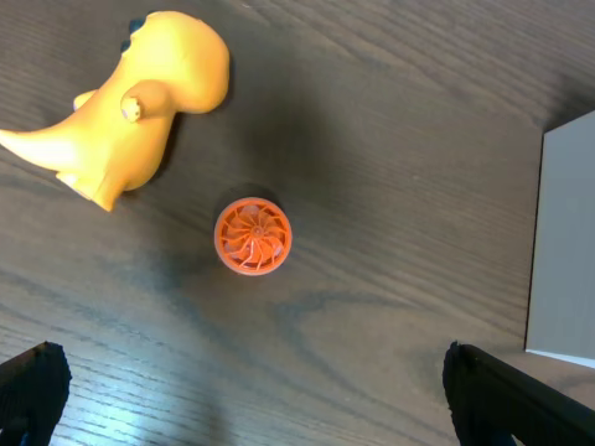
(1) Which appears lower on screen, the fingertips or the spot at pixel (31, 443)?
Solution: the spot at pixel (31, 443)
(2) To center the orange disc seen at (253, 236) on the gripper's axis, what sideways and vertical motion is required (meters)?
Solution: right: 0.001 and down: 0.049
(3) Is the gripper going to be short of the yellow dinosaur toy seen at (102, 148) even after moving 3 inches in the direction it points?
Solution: yes
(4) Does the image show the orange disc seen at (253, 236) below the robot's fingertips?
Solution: no
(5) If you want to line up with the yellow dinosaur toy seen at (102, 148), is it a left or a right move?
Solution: left
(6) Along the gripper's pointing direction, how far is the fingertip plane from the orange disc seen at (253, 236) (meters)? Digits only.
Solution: 0.159
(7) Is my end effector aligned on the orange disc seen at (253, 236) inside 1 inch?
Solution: no
